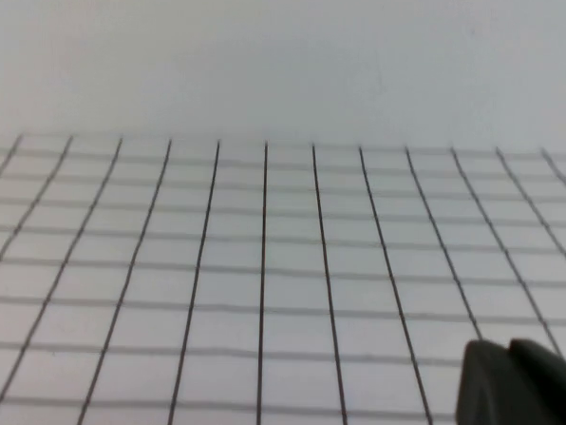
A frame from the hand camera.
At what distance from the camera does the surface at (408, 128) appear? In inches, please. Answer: 23.0 inches
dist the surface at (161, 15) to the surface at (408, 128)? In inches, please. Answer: 10.2 inches
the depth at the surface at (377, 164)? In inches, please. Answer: 22.2 inches
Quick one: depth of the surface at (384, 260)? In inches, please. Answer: 17.5 inches
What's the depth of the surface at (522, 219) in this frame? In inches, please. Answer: 20.0 inches
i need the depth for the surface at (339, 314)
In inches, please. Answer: 15.4 inches
